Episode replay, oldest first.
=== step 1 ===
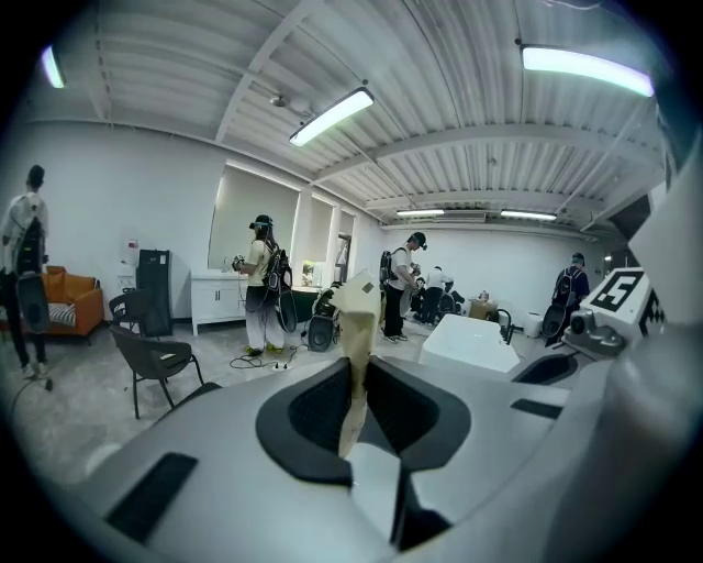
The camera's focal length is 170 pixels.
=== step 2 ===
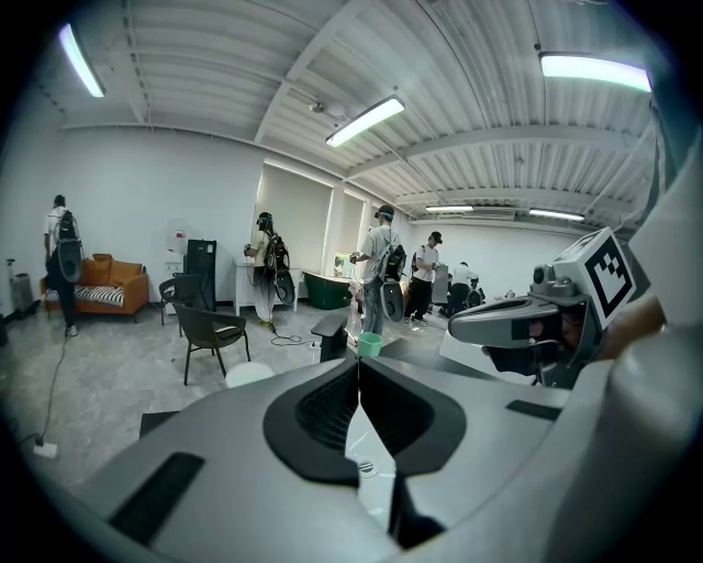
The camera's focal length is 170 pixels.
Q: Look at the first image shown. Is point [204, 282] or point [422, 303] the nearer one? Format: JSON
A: {"answer": "point [204, 282]"}
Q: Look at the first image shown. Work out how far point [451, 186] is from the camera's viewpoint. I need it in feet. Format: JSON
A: {"answer_ft": 9.1}
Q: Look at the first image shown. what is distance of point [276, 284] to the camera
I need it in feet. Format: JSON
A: {"answer_ft": 5.1}
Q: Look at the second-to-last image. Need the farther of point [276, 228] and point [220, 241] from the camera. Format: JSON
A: {"answer": "point [276, 228]"}
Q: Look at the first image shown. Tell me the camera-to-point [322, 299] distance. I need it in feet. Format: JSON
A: {"answer_ft": 7.1}
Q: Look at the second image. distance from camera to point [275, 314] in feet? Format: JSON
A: {"answer_ft": 7.8}
